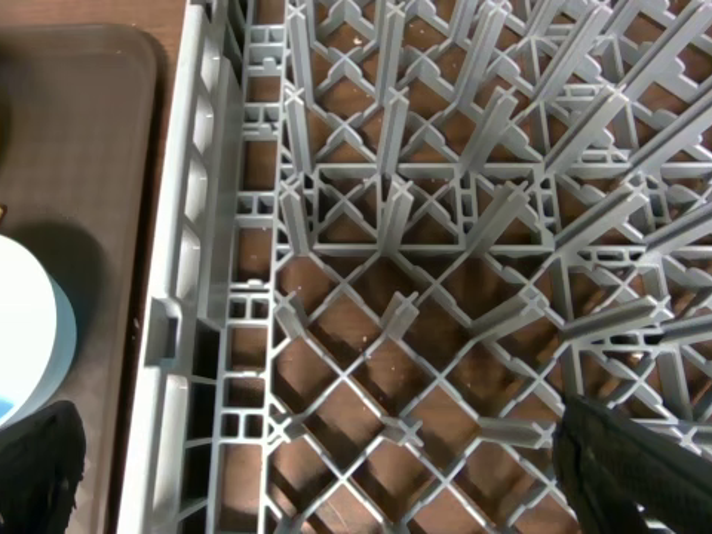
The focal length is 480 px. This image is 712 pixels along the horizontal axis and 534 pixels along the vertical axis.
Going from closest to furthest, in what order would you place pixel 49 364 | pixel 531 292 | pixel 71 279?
pixel 531 292, pixel 49 364, pixel 71 279

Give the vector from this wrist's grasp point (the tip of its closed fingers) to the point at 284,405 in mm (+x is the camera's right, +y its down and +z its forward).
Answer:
(-33, 46, 184)

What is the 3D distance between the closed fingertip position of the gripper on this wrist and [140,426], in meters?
0.119

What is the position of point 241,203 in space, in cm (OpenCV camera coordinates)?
(-7.5, -4.1, 30.5)

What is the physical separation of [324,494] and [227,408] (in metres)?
0.071

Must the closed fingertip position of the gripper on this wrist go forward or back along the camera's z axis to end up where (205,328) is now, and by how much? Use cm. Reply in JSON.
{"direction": "forward", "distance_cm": 16.4}

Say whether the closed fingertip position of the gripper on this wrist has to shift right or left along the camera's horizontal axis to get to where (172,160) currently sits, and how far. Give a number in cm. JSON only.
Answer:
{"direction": "left", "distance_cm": 7.8}

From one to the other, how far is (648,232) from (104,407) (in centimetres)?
34.8

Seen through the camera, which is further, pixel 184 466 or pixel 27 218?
pixel 27 218

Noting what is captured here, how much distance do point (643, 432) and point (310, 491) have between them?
0.227 m

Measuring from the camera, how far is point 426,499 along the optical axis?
0.269m

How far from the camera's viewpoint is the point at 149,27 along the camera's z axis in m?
0.356

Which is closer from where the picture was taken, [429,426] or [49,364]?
[49,364]

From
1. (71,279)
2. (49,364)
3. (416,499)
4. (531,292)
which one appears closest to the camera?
(531,292)

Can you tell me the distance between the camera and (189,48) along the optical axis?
0.238 metres

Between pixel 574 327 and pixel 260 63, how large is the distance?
26.6 cm

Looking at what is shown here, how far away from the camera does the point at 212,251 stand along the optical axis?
26.1cm

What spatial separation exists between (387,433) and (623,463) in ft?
0.669

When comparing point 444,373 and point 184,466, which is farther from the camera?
point 444,373

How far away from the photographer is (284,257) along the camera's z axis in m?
0.299

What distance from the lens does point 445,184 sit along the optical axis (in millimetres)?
319

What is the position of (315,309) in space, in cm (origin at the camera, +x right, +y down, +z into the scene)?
(-2.6, 2.6, 29.7)

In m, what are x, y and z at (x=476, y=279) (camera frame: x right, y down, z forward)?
(0.073, 0.008, 0.305)

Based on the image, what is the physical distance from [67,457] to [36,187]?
0.982 feet

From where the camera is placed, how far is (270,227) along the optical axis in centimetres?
31.0

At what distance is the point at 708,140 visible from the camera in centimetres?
33.9

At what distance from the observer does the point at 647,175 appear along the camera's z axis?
12.56 inches
